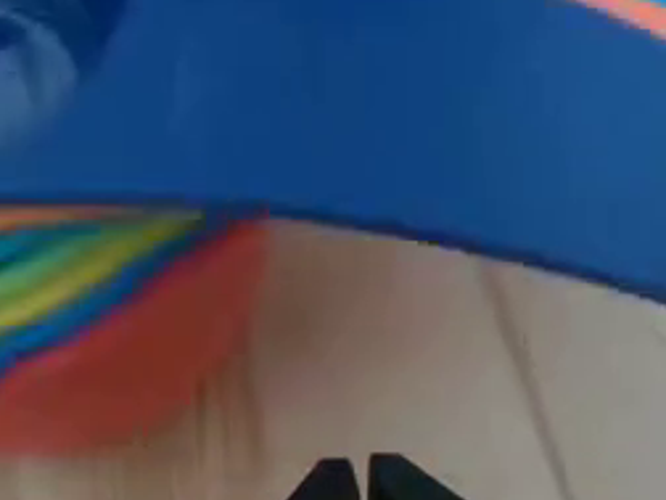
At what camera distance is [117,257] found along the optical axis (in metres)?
0.10

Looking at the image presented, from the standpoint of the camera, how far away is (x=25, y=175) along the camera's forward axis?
3.21 inches

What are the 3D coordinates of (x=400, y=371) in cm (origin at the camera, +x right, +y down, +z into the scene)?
(1.1, 2.1, 14.9)

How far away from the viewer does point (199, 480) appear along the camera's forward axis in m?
0.14

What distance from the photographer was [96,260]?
0.10m

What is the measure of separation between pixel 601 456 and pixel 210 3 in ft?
0.32

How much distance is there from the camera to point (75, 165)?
3.23 inches

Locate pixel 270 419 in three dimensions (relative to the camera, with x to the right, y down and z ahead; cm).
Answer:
(-1.1, 2.9, 14.5)

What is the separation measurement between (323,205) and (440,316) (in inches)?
2.89

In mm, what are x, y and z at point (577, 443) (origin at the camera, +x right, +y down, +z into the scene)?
(41, 32, 143)

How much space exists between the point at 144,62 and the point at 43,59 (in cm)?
2.8

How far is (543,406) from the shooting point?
14.6 cm

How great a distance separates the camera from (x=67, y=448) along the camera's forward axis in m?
0.14

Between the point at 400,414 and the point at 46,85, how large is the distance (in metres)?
0.08

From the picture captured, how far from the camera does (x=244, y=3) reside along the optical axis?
9.0cm

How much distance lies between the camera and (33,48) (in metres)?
0.11
